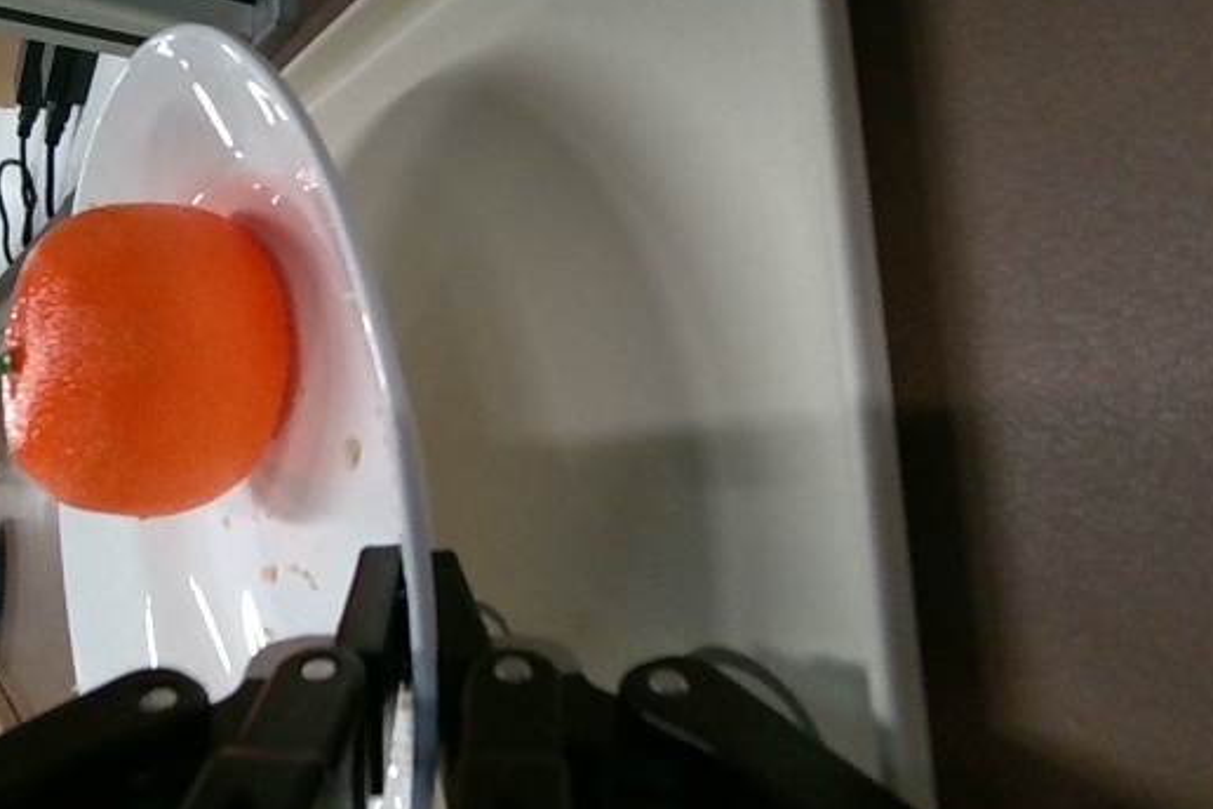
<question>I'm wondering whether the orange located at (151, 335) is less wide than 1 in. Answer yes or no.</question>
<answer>no</answer>
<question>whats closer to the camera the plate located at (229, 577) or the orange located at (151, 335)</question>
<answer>The orange sits closer.</answer>
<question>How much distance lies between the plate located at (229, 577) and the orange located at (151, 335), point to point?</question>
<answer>Just about 8.8 cm.</answer>
